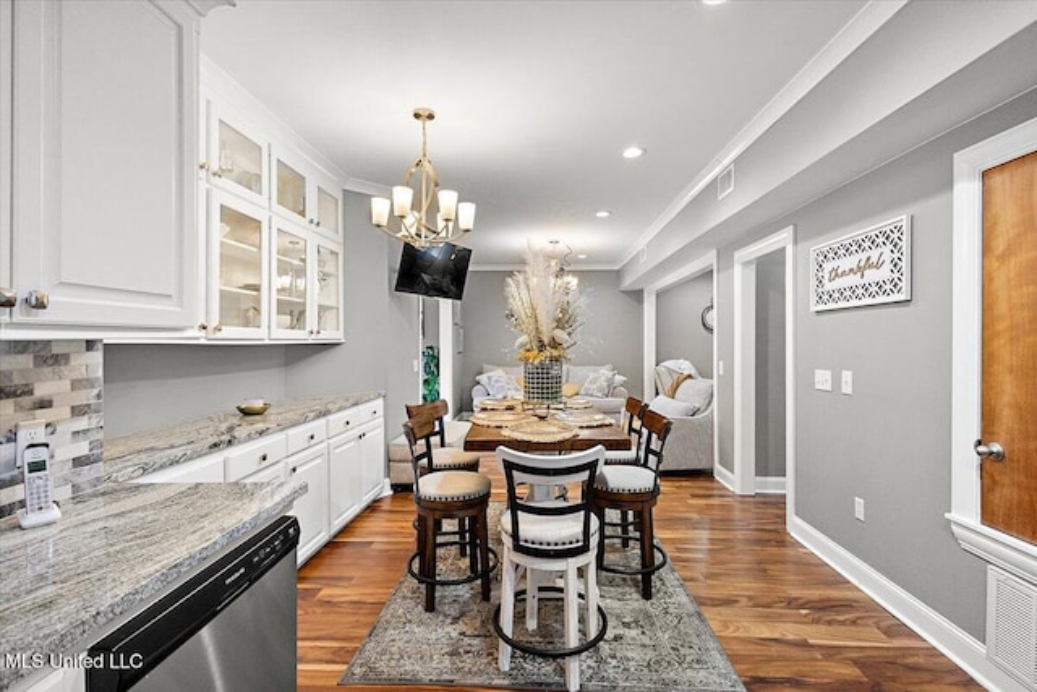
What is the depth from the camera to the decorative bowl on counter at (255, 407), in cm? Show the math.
Edges: (236, 408), (270, 406)
Actual size parallel to the image plane ≈ 19.7 cm
Size in pixels = √((270 − 236)² + (408 − 406)²) = 34 px
Focal length ≈ 510 px
Distance from the camera = focal length × actual size ÷ size in pixels = 510 × 19.7 ÷ 34 = 295.5 cm
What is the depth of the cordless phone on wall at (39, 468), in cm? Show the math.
Edges: (37, 421), (39, 526)
Actual size parallel to the image plane ≈ 25.5 cm
Size in pixels = √((39 − 37)² + (526 − 421)²) = 105 px
Distance from the camera = focal length × actual size ÷ size in pixels = 510 × 25.5 ÷ 105 = 123.9 cm
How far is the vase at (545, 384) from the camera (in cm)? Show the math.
Edges: (543, 360), (543, 404)
Actual size parallel to the image plane ≈ 27.3 cm
Size in pixels = 404 − 360 = 44 px
Distance from the camera = focal length × actual size ÷ size in pixels = 510 × 27.3 ÷ 44 = 316.4 cm
